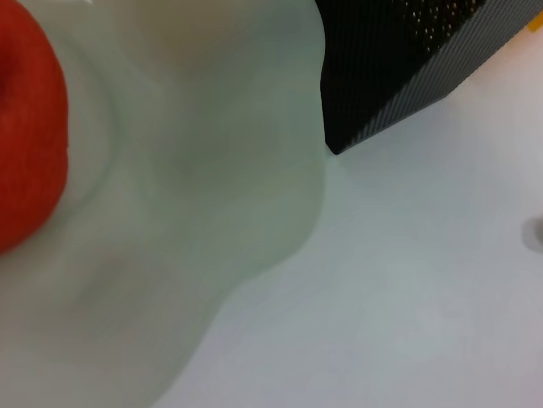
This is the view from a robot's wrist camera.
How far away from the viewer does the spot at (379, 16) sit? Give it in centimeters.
I'd estimate 20.2 centimetres.
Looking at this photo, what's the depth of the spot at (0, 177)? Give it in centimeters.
It's roughly 16.3 centimetres from the lens.
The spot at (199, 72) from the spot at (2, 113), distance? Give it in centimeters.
Best guess: 8.8 centimetres.
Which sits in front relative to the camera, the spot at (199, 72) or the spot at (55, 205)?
Pretty sure it's the spot at (55, 205).
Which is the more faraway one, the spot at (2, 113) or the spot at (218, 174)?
It's the spot at (218, 174).
